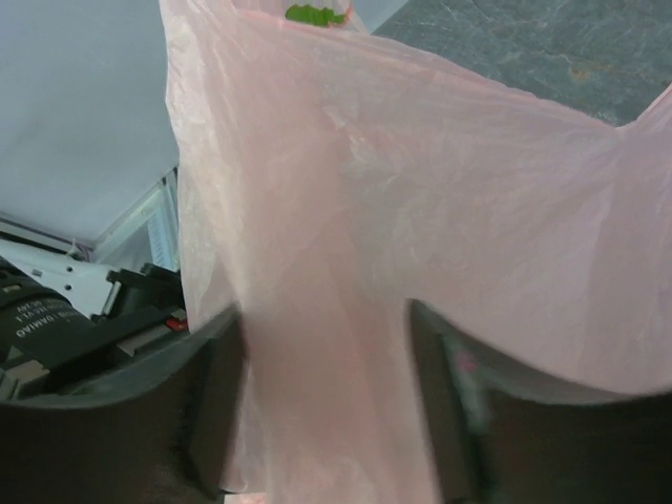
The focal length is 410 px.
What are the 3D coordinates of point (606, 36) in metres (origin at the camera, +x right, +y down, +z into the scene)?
(0.266, -0.212, 0.397)

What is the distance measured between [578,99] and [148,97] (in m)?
0.566

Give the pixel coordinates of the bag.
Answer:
[336,263]

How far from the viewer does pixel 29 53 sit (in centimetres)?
51.4

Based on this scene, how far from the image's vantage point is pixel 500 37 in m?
0.461

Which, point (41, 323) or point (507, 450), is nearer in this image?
point (507, 450)

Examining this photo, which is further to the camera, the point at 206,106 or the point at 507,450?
the point at 206,106

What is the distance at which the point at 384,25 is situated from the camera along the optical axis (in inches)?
22.27

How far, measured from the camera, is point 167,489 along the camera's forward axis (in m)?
0.077

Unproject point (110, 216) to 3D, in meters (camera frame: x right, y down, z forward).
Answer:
(-0.417, -0.068, 0.762)

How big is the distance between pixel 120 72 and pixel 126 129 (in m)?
0.095

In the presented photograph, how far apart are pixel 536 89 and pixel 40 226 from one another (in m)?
0.796

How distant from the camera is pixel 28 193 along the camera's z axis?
2.171ft

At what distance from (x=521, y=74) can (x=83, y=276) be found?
1.645 ft

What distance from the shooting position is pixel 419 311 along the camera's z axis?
0.136 m

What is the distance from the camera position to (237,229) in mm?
151

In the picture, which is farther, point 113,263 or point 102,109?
point 113,263

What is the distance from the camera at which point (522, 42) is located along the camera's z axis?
44.3cm
